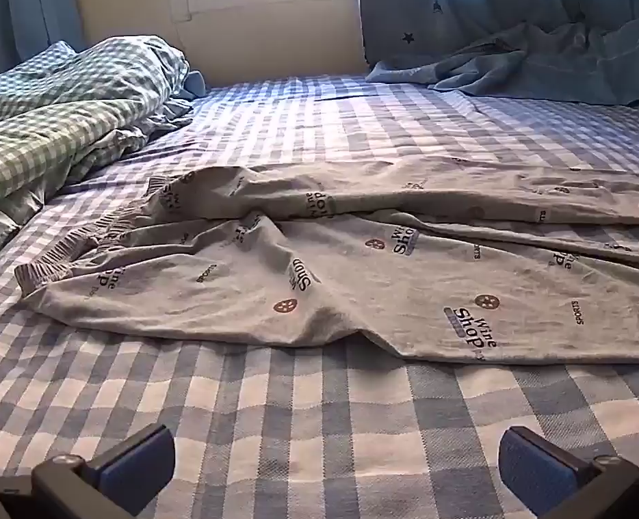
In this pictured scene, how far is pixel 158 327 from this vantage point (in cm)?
32.8

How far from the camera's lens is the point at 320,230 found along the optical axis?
0.43 m

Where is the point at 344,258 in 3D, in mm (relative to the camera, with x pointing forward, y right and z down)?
(399, 19, -1)

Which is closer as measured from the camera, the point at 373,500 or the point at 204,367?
the point at 373,500

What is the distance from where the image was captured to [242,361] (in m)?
0.29

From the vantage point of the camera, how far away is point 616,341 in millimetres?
276

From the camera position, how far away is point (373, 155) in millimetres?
652

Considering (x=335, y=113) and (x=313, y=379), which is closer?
(x=313, y=379)

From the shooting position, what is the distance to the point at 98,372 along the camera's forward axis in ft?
0.97

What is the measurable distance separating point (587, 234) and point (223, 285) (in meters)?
0.32

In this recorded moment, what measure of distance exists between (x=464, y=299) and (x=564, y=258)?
100 millimetres

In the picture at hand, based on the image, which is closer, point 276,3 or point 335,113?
point 335,113

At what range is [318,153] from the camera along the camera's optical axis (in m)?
0.68

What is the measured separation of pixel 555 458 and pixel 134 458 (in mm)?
100

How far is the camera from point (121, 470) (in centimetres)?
10.4

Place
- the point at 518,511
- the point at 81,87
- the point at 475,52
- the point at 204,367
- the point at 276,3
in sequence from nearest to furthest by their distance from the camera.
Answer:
the point at 518,511, the point at 204,367, the point at 81,87, the point at 475,52, the point at 276,3

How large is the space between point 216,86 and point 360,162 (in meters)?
0.94

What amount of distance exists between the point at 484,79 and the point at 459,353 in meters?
0.93

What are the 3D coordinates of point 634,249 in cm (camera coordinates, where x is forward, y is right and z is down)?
(38.9, 27.8, -1.5)

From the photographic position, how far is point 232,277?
1.282ft

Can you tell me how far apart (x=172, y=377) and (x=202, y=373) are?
0.02 m

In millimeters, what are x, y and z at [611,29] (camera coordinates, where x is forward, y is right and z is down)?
(1252, 874, -729)

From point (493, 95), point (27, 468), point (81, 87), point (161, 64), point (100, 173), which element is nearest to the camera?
point (27, 468)
